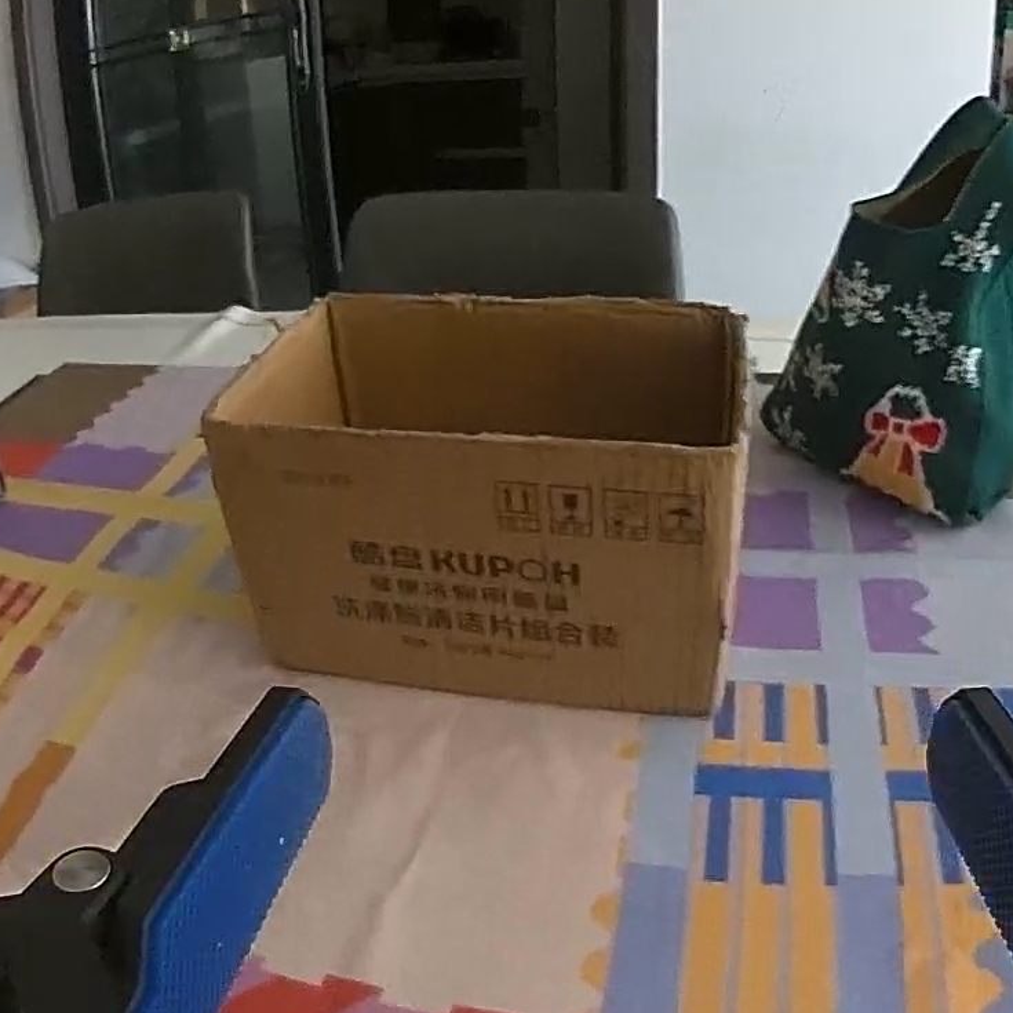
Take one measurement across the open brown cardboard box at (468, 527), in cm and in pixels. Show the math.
Physical size ≈ 20.4 cm
Opposite edges: (456, 693), (486, 296)
Size in the image = √((486 − 456)² + (693 − 296)²) = 398 px
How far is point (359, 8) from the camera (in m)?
2.733
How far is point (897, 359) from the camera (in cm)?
48.3
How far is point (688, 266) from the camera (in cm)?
156.0
